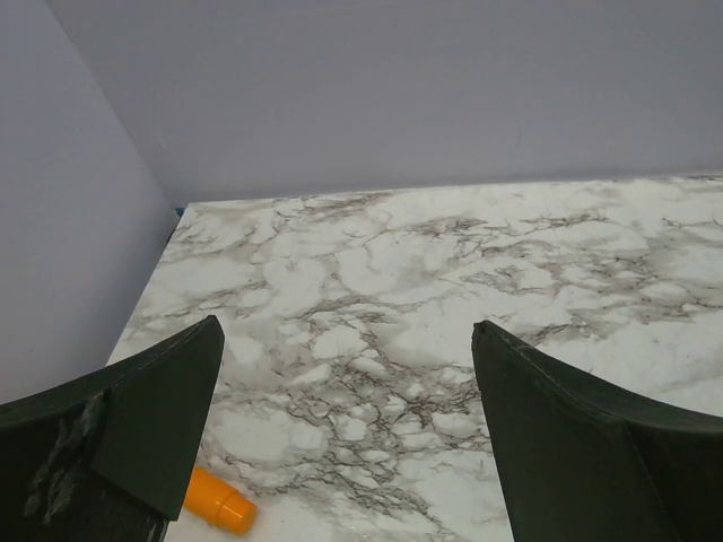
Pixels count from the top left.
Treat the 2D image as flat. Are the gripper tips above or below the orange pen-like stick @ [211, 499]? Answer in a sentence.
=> The gripper tips appear above the orange pen-like stick @ [211, 499] in the 2D image.
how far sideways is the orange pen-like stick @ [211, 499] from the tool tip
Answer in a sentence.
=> The lateral offset of the orange pen-like stick @ [211, 499] from the gripper fingertips is 11.8 cm to the left.
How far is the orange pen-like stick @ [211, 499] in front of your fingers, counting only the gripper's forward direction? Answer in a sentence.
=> The forward offset of the orange pen-like stick @ [211, 499] from the gripper's fingertips along the gripper's axis is 0.8 cm.
